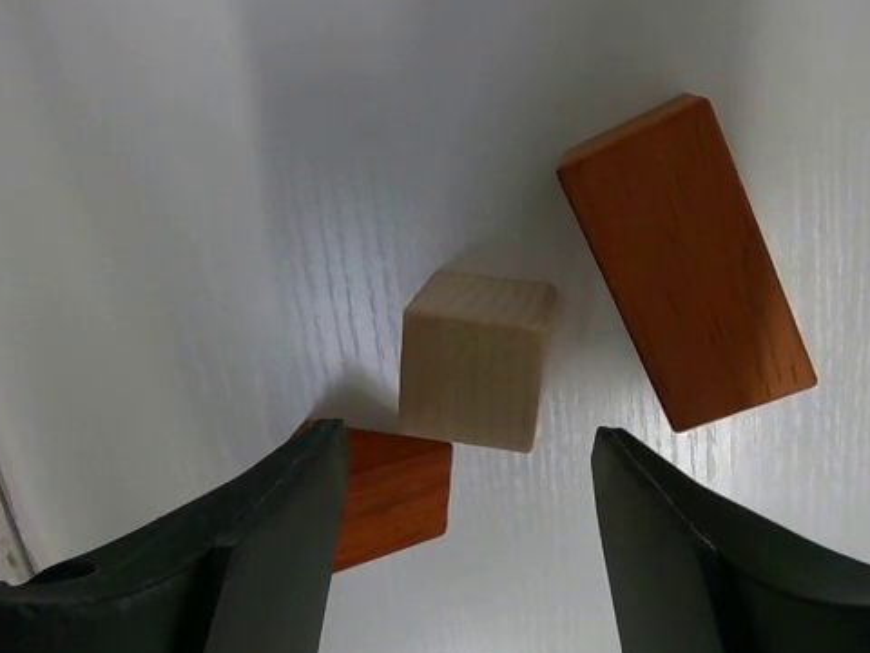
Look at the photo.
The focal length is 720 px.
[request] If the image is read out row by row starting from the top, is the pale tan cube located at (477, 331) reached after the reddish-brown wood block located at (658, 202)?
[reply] yes
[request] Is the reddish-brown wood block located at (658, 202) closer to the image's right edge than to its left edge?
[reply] yes
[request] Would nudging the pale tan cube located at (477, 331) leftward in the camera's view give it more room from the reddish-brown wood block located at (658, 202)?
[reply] yes
